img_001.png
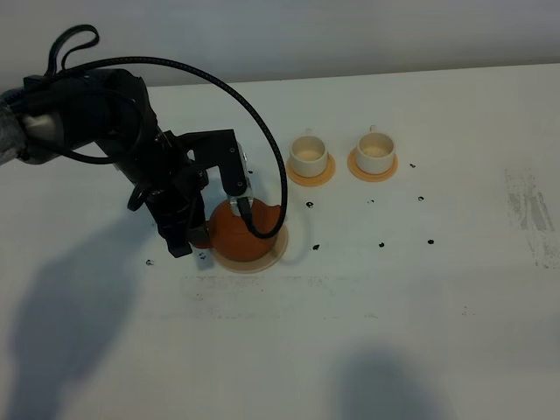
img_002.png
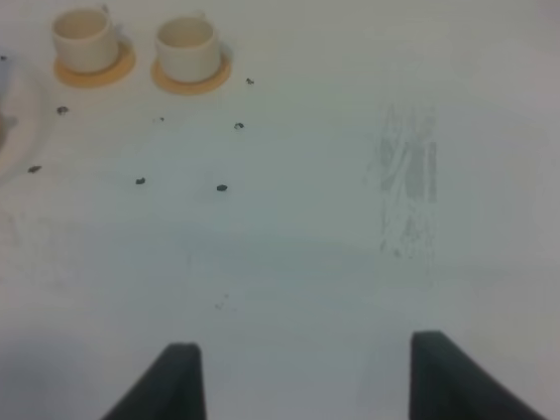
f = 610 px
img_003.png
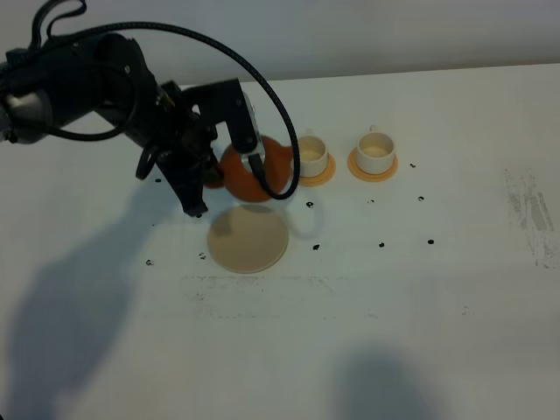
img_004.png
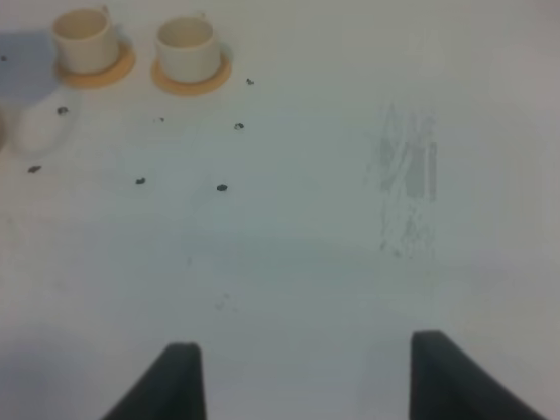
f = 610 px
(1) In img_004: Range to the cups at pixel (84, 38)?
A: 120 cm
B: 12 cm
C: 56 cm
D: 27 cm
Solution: C
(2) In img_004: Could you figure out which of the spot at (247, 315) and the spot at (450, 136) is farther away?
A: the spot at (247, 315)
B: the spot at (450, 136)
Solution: B
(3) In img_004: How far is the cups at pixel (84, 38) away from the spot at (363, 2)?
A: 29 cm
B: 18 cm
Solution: A
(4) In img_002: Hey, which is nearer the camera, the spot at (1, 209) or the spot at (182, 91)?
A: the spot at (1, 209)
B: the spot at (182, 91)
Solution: A
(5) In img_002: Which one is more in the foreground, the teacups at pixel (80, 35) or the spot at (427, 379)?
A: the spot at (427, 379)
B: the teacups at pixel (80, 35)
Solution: A
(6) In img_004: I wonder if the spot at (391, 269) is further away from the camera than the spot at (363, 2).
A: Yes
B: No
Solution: B
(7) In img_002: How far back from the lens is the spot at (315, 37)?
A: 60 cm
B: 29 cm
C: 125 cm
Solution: A
